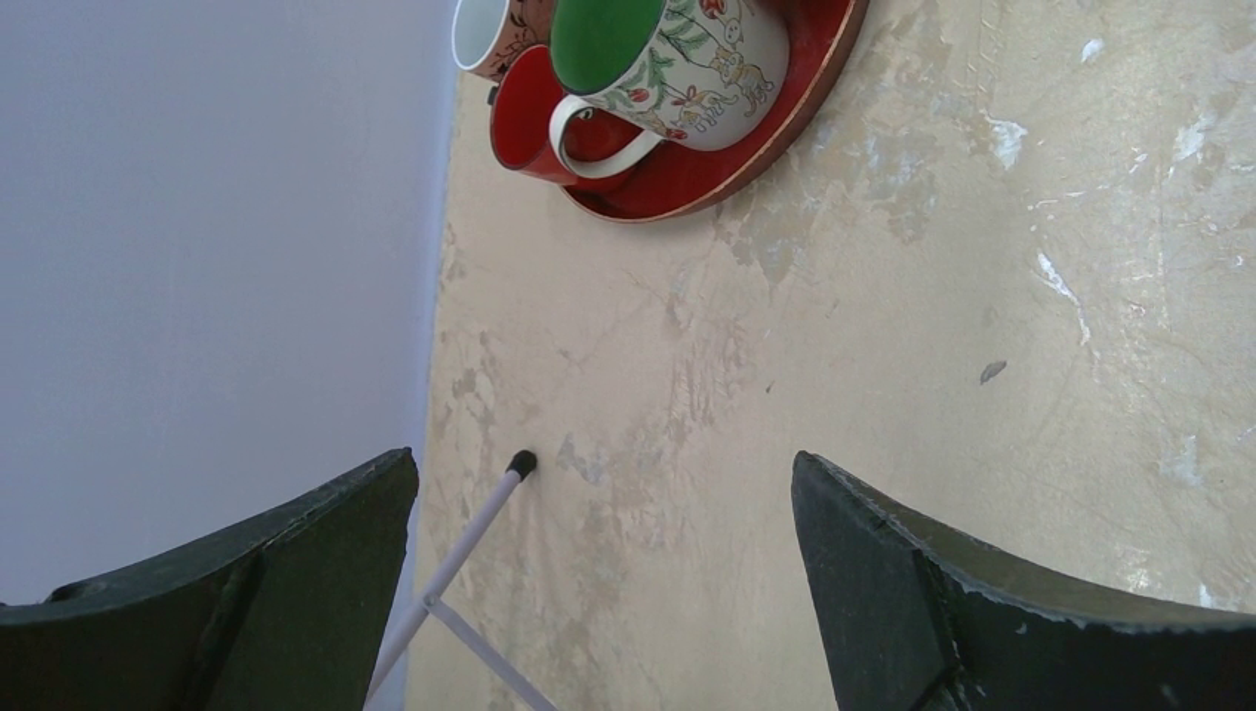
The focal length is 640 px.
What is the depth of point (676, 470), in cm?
43.8
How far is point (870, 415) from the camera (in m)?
0.343
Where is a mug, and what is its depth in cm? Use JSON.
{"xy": [673, 62], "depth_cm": 33.9}
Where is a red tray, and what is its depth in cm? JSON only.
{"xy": [682, 181], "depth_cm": 44.5}
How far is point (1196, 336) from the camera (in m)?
0.251
